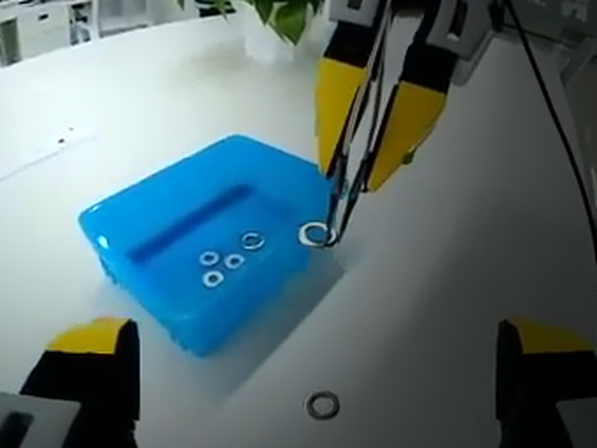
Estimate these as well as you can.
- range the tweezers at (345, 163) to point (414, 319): 0.15 meters.
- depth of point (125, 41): 0.84 meters.
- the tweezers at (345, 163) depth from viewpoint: 0.15 meters.
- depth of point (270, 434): 0.18 meters.
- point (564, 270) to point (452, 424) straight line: 0.19 meters.
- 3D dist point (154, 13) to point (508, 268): 2.81 meters.
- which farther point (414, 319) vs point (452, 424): Point (414, 319).
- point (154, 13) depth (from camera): 2.26 meters.
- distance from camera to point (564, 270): 0.27 meters.
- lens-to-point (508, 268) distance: 0.28 meters.
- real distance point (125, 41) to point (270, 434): 1.00 meters.
